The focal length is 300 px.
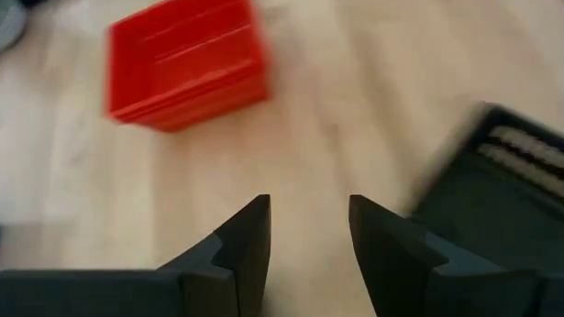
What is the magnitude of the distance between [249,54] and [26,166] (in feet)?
1.011

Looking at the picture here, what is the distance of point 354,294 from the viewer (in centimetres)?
22.1

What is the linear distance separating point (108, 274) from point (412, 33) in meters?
0.318

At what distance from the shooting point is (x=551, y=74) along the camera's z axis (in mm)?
238

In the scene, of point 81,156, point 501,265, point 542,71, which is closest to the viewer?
point 501,265

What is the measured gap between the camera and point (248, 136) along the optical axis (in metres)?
0.292

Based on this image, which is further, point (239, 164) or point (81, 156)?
point (81, 156)

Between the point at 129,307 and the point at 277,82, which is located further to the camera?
the point at 277,82

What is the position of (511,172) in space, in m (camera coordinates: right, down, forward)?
(0.172, 0.011, 0.220)

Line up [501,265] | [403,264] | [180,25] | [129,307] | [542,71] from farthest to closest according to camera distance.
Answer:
[180,25] > [542,71] > [501,265] > [403,264] > [129,307]

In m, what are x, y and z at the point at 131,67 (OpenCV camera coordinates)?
(-0.152, -0.092, 0.299)

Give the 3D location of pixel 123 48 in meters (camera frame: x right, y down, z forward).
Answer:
(-0.159, -0.111, 0.295)

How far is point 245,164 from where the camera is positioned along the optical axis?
283mm

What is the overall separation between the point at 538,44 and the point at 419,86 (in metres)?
0.101

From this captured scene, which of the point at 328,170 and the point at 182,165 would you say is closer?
the point at 328,170

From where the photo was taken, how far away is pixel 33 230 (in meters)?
0.324

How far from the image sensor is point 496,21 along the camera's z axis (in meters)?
0.266

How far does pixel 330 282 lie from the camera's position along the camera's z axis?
228 millimetres

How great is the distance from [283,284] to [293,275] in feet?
0.034

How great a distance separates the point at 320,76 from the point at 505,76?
158 mm

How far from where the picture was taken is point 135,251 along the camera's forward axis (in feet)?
0.926

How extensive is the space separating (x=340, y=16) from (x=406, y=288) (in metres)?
0.306

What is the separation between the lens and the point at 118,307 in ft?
0.120
